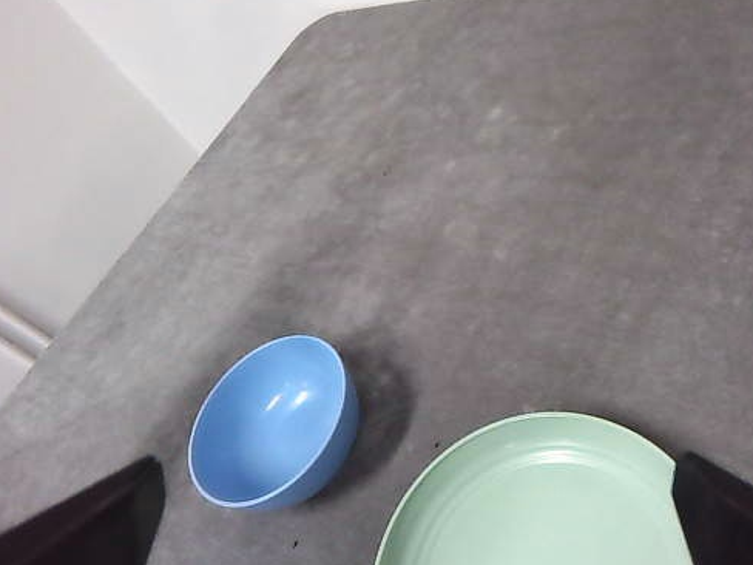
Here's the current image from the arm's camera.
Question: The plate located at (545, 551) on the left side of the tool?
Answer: Nope

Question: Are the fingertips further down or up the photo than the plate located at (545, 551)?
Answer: Up

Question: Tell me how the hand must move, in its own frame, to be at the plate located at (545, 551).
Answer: Right: 7.3 cm; down: 20.5 cm; forward: 22.1 cm

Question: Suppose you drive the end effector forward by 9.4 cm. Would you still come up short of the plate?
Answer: Yep

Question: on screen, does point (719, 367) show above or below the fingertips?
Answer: Above

